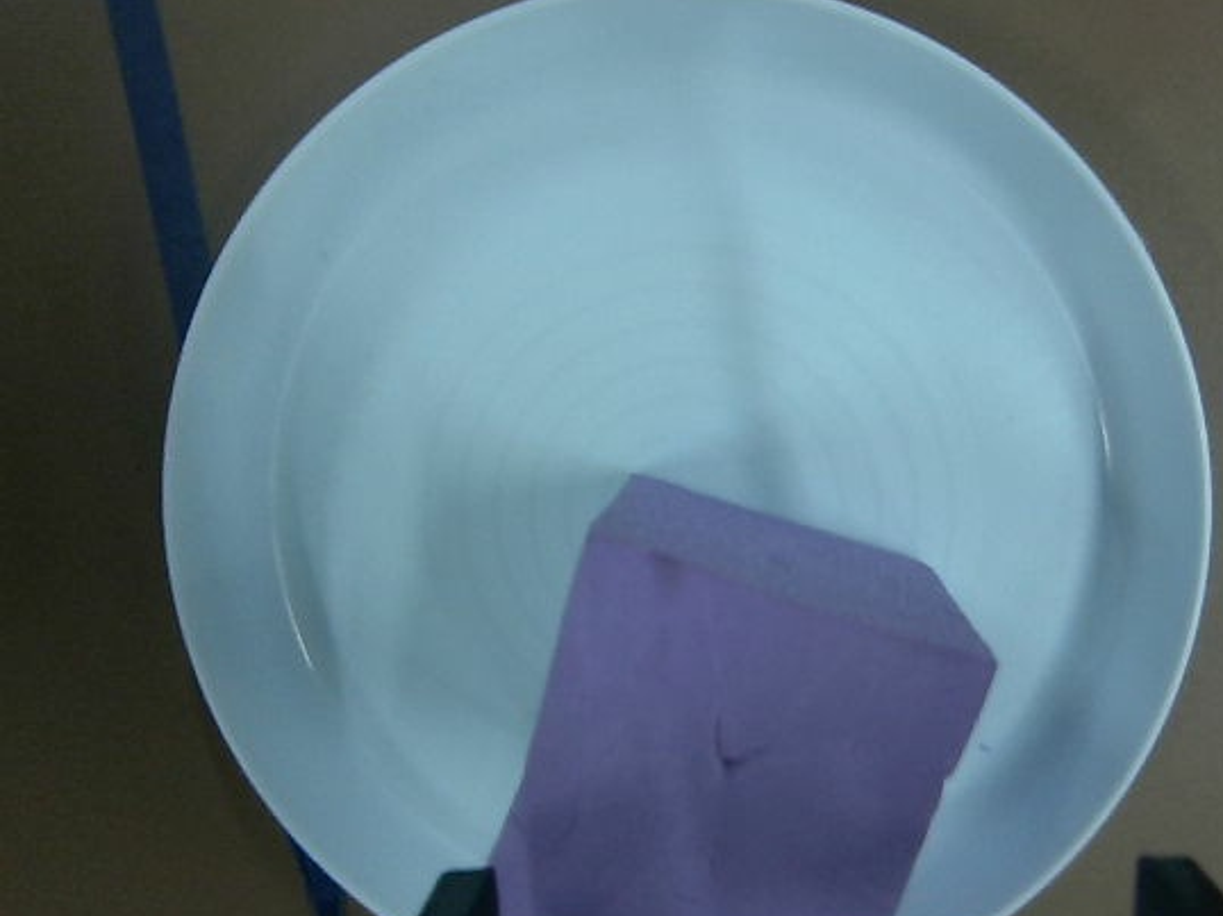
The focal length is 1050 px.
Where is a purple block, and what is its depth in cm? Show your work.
Location: (739, 783)
Opposite edges: (546, 689), (932, 817)
Size in pixels = sqrt((932 - 546)^2 + (817 - 689)^2) = 407 px
Real size ≈ 6.0 cm
Depth = focal length * real size / size in pixels = 1050 * 6.0 / 407 = 15.5 cm
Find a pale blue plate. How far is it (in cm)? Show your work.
Location: (685, 235)
Opposite edges: (172, 409), (1207, 525)
Size in pixels = sqrt((1207 - 172)^2 + (525 - 409)^2) = 1041 px
Real size ≈ 19.8 cm
Depth = focal length * real size / size in pixels = 1050 * 19.8 / 1041 = 20.0 cm
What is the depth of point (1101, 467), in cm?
20.8
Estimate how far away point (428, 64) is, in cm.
18.7
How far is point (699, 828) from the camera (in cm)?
15.5
